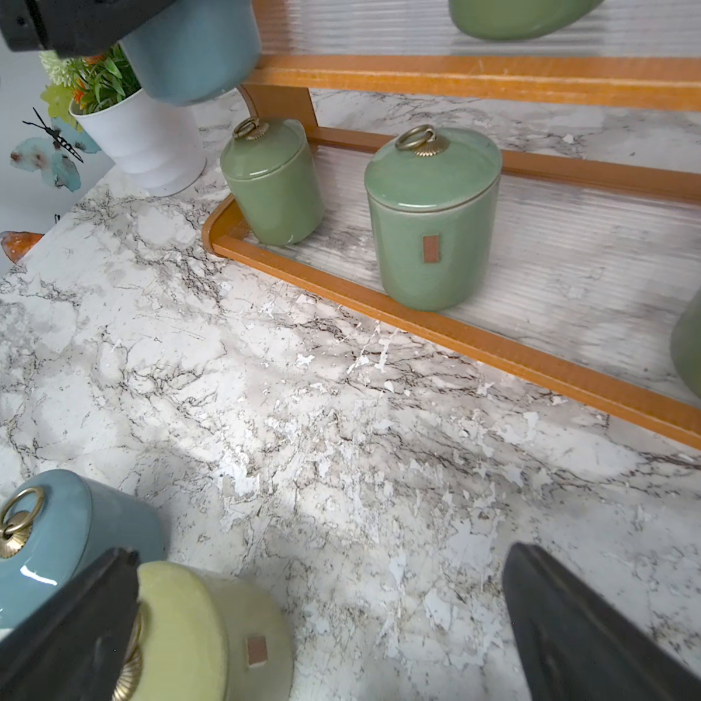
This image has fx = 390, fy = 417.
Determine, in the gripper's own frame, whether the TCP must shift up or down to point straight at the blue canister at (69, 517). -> down
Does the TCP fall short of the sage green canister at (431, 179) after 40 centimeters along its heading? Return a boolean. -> false
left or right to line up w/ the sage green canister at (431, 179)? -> right
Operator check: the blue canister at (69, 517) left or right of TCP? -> left
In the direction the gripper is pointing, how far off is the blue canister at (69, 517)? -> about 8.7 centimeters
